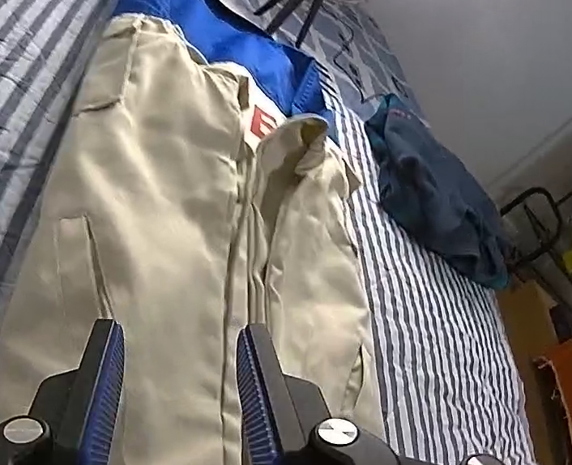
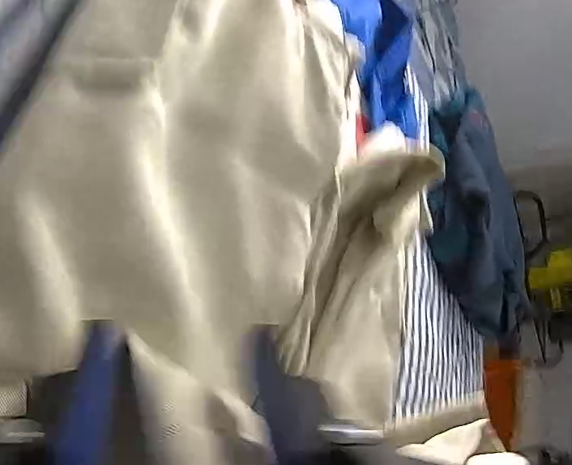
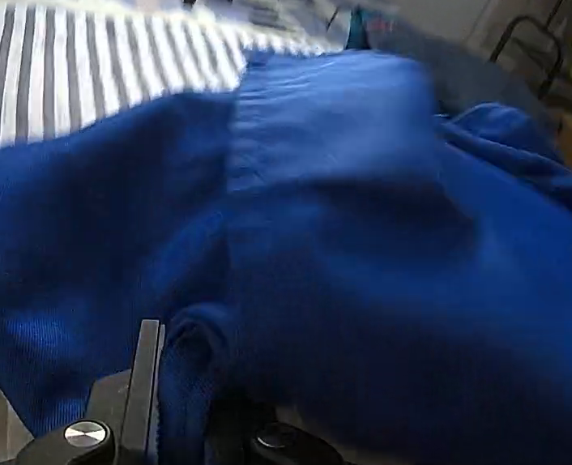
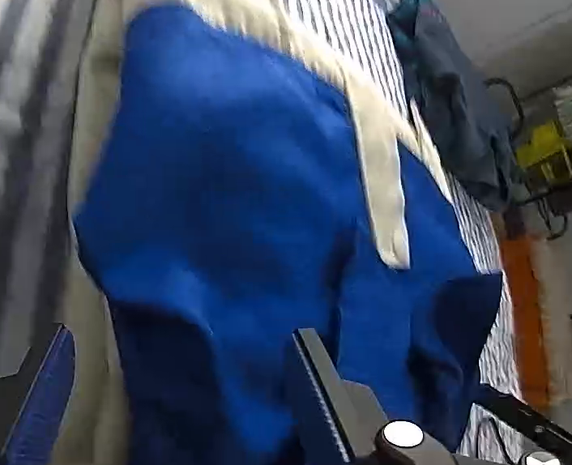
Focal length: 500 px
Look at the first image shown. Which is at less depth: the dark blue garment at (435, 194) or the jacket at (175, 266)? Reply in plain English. The closer one is the jacket.
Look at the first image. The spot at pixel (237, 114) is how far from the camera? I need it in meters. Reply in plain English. It's roughly 0.419m from the lens.
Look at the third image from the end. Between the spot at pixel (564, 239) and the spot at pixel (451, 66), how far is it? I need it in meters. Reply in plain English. Approximately 1.767m.
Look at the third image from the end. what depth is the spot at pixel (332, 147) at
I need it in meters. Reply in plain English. Close to 0.231m.
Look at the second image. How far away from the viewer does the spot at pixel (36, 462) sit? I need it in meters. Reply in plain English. 0.067m or so.
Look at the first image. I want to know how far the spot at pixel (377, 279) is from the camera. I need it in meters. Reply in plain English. It's 0.555m away.
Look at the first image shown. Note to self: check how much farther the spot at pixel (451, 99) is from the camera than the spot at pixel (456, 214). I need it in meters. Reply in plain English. 1.279m, approximately.
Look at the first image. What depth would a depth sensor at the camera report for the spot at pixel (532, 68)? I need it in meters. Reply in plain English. Around 1.938m.
